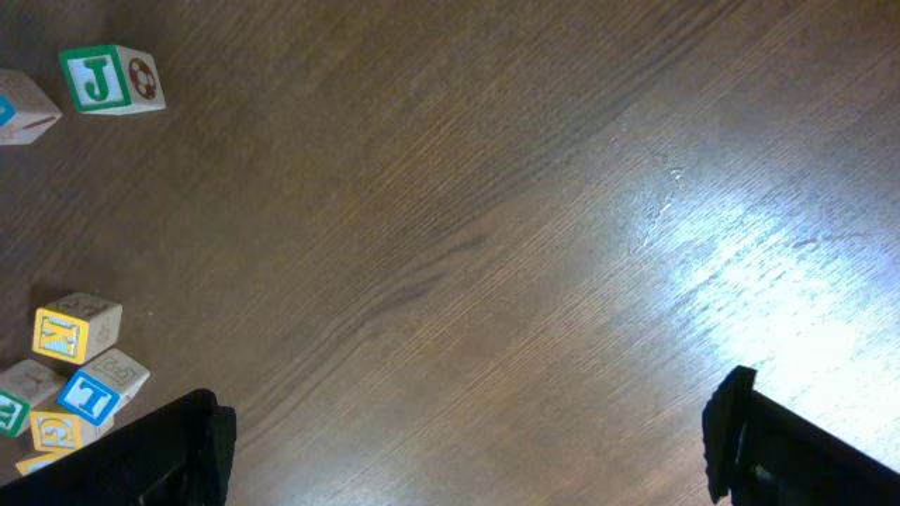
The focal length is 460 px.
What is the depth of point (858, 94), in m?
0.27
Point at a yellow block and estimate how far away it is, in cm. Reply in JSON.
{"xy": [61, 331], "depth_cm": 27.0}
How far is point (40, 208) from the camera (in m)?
0.28
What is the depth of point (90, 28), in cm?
25.6
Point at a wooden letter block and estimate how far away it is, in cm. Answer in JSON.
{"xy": [30, 113], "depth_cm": 24.6}
